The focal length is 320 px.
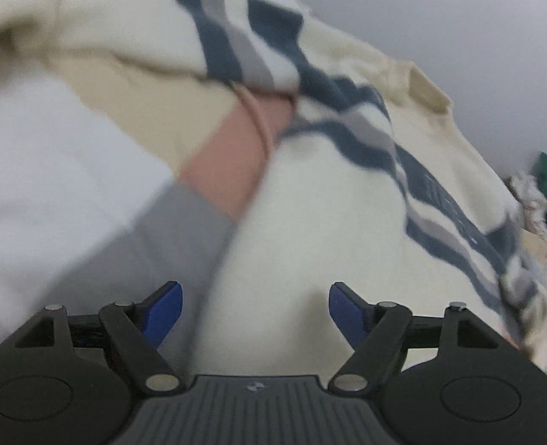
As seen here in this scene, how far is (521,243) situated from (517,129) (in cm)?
73.1

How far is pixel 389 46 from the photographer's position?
3.095 feet

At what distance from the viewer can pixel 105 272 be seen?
5.67 inches

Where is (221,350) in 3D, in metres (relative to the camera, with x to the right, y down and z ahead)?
(-0.026, 0.066, 0.151)

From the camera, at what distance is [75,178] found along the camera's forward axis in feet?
0.511

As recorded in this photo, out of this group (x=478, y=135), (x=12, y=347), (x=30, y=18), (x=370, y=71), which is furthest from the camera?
(x=478, y=135)

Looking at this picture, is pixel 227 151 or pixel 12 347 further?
pixel 227 151

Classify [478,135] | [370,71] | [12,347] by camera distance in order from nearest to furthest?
[12,347] < [370,71] < [478,135]

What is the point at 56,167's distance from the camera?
150 mm

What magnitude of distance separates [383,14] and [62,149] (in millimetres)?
1107

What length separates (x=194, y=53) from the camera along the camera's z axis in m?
0.237

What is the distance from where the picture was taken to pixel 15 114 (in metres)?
0.143

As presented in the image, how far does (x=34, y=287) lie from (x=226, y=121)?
194 millimetres

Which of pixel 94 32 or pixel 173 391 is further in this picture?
pixel 94 32

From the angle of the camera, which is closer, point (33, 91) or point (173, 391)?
point (173, 391)

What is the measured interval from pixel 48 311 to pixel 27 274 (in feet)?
0.194

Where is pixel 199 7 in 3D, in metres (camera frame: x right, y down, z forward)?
(-0.078, -0.234, 0.277)

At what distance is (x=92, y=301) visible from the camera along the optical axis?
0.436ft

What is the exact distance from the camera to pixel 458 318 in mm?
85

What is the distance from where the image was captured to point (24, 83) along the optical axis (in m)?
0.154

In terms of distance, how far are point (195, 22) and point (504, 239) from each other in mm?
622

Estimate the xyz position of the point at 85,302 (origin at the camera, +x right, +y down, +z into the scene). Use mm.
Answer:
(-92, 40, 130)

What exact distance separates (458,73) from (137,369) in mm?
1261
